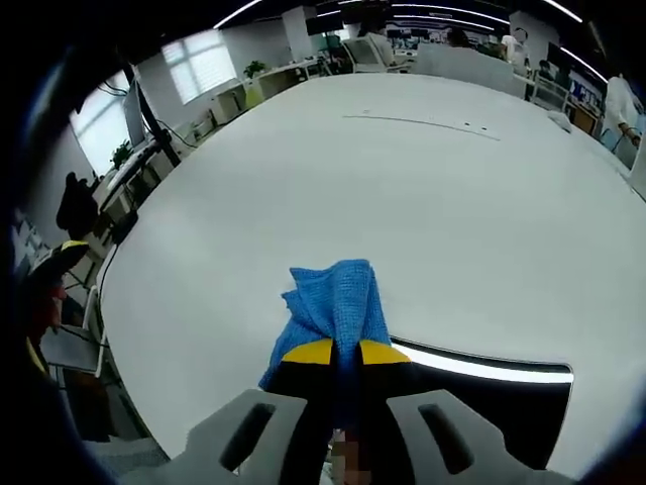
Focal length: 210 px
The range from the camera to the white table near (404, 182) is 214 mm.
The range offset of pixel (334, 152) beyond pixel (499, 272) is 142 mm.
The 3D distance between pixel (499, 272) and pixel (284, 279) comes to 180 mm.
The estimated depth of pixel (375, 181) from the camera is 222 mm.
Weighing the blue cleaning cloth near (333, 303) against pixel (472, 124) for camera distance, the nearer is the blue cleaning cloth near (333, 303).
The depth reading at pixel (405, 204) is 195 mm.
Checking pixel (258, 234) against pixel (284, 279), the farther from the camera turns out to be pixel (258, 234).
